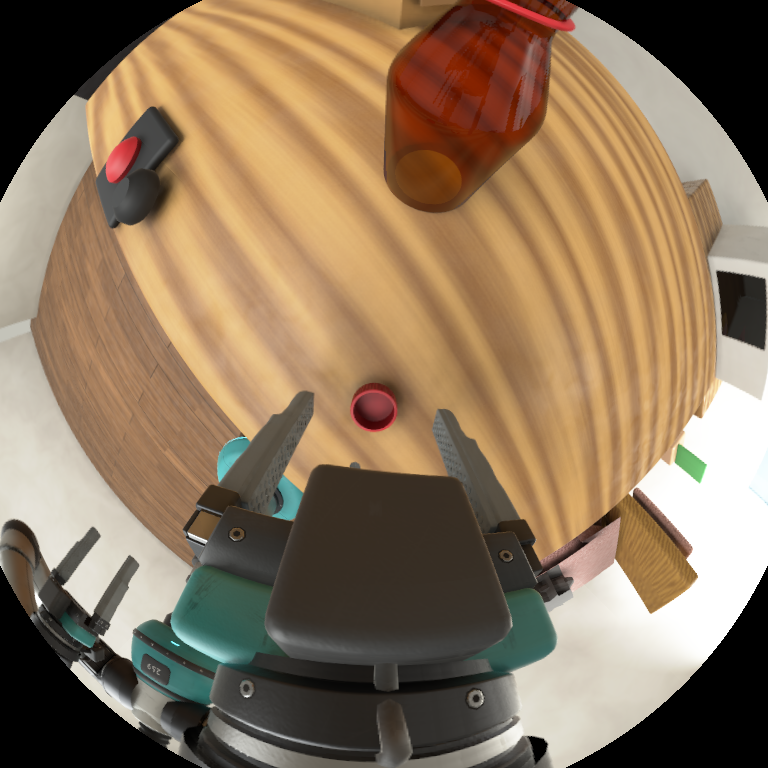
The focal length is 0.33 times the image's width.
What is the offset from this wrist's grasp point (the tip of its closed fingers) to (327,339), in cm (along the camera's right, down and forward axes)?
(-3.5, -5.1, 1.2)

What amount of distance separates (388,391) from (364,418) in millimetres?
32

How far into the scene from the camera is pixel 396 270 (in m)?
0.17

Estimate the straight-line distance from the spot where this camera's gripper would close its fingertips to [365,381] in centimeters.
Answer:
3.2

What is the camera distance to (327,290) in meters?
0.17

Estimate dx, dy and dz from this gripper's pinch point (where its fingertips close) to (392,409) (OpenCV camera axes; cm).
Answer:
(1.3, 0.1, 2.9)

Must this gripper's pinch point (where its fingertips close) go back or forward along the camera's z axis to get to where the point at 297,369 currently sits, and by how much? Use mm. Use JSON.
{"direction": "forward", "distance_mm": 19}

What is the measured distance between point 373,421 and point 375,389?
3.4cm

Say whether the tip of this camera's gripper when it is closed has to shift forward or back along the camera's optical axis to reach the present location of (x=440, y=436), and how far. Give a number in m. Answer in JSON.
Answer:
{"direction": "back", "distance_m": 0.018}

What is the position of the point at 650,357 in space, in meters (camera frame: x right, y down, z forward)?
(0.320, -0.032, 0.186)

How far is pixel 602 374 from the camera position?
0.630 ft

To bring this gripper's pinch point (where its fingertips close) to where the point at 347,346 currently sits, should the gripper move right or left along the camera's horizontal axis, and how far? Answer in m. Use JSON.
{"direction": "left", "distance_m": 0.020}

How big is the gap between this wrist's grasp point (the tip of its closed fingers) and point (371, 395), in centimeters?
2.7

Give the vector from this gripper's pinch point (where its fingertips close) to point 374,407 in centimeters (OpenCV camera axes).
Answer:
(-0.1, 0.0, 2.8)

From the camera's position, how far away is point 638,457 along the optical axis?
0.24 meters

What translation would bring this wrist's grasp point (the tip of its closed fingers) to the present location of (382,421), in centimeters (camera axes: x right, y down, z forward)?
(0.5, 1.0, 2.9)

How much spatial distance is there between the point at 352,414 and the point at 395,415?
31 mm

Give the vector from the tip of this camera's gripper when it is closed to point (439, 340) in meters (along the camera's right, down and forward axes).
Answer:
(0.047, -0.050, 0.014)

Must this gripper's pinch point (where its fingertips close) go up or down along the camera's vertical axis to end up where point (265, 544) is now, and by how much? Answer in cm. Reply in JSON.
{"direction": "down", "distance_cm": 1.9}

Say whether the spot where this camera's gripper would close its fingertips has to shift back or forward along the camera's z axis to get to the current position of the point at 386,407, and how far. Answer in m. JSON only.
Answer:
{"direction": "forward", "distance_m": 0.028}
